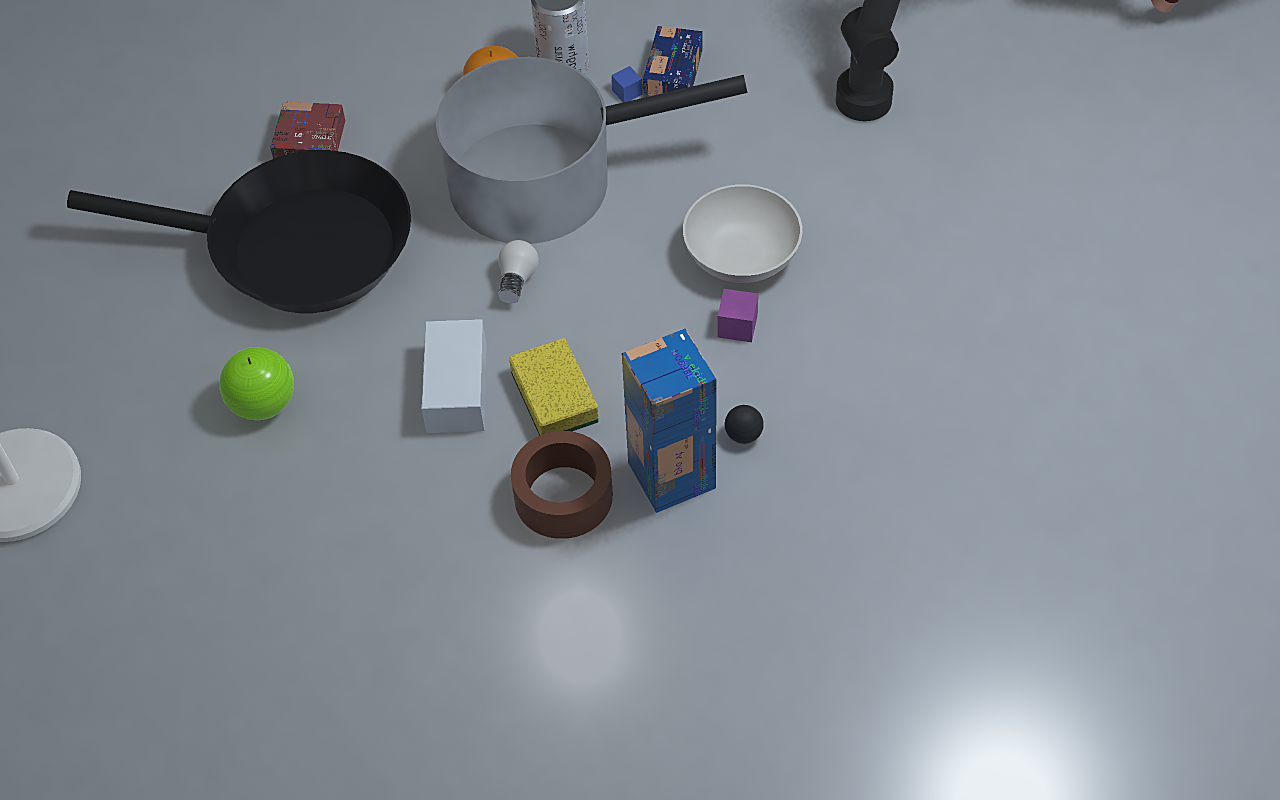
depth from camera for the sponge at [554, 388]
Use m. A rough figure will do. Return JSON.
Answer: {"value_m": 2.1}
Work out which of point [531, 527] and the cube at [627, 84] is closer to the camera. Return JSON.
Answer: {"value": "point [531, 527]"}
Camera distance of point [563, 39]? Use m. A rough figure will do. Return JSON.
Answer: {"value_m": 2.4}
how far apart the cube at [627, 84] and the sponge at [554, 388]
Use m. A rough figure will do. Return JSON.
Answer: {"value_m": 0.5}
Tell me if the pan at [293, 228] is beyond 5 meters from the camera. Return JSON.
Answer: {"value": false}
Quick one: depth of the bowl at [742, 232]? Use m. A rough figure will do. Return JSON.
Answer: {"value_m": 2.3}
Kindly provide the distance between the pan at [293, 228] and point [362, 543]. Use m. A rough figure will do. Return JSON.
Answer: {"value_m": 0.5}
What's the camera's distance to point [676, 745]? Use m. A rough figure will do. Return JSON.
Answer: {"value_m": 1.9}
